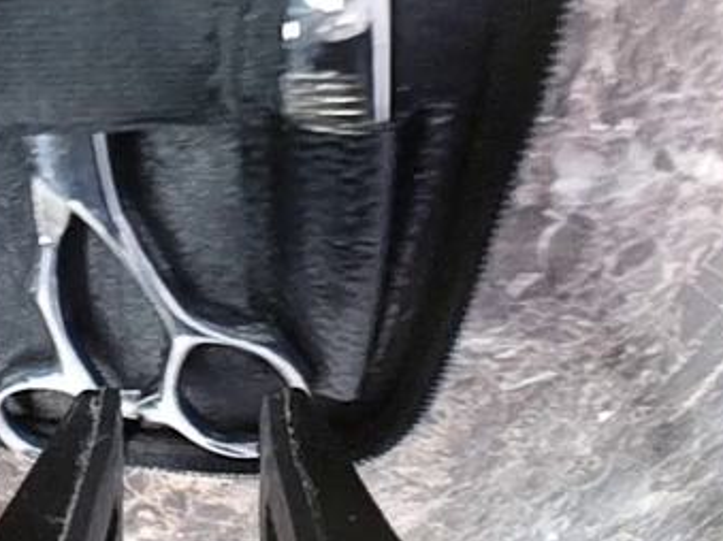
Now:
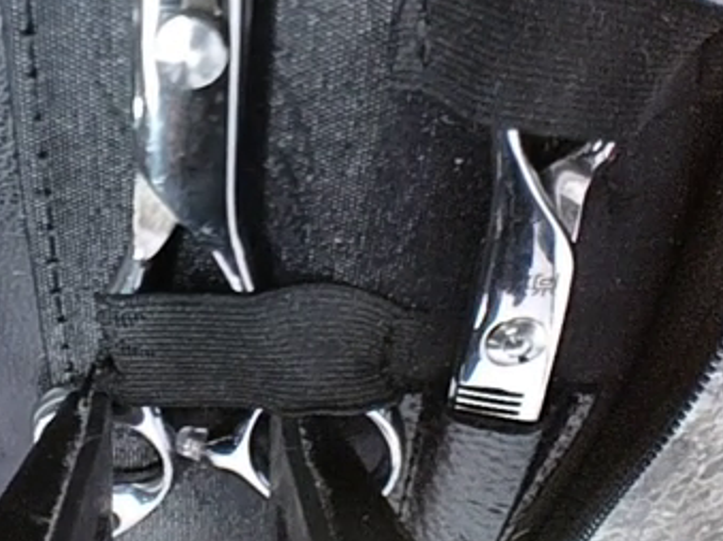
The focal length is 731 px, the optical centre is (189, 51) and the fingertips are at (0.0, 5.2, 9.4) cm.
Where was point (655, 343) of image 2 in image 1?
[499, 32]
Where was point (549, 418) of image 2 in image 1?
[401, 124]
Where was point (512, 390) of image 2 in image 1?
[350, 76]
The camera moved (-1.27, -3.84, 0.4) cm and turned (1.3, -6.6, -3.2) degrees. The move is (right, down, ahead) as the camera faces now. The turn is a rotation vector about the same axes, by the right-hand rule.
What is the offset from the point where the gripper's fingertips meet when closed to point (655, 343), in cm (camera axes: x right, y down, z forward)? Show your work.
In image 1: (499, 32)
Lens distortion: too large to triangulate
Depth ≈ 8.2 cm
Right of the camera ≈ 6.5 cm
Down from the camera ≈ 4.1 cm
Offset = (right, down, depth) − fingertips = (6.5, 4.1, 8.2) − (0.0, 5.2, 9.4) = (6.5, -1.1, -1.2) cm
Would the fingertips close on that exact spot? no
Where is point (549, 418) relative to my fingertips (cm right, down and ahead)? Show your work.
In image 1: (401, 124)
Lens distortion: too large to triangulate
Depth ≈ 8.8 cm
Right of the camera ≈ 5.2 cm
Down from the camera ≈ 5.3 cm
Offset = (right, down, depth) − fingertips = (5.2, 5.3, 8.8) − (0.0, 5.2, 9.4) = (5.2, 0.1, -0.6) cm
Would the fingertips close on that exact spot? no
